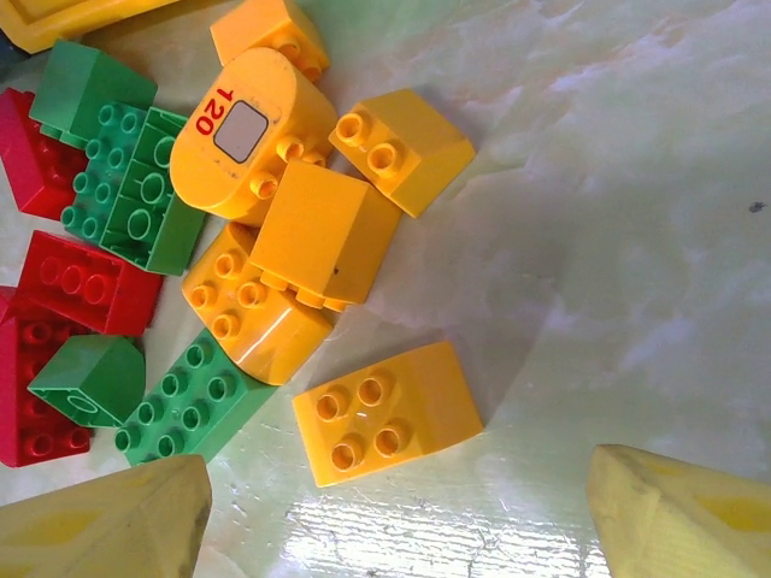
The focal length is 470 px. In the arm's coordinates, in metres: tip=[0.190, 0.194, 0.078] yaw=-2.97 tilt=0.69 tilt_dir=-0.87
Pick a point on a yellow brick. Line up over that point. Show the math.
Yellow brick: pixel (402, 408)
Where the gripper would land: (470, 429)
Offset right in the picture ≈ -0.018 m
Offset up in the picture ≈ 0.007 m
Picture right, in the arm's axes = (cos(yaw), sin(yaw)) = (cos(-2.97), sin(-2.97)) = (-0.985, -0.171)
Picture up, in the arm's axes = (-sin(yaw), cos(yaw)) = (0.171, -0.985)
Move = offset right * picture right + offset up * picture up = -0.018 * (-0.985, -0.171) + 0.007 * (0.171, -0.985) = (0.019, -0.004) m
Target = tip + move = (0.190, 0.194) + (0.019, -0.004) = (0.209, 0.190) m
Length of the move = sqrt(0.019^2 + (-0.004)^2) = 0.019 m
Lined up to begin with (within 0.02 m)? 0.019 < 0.02, so yes
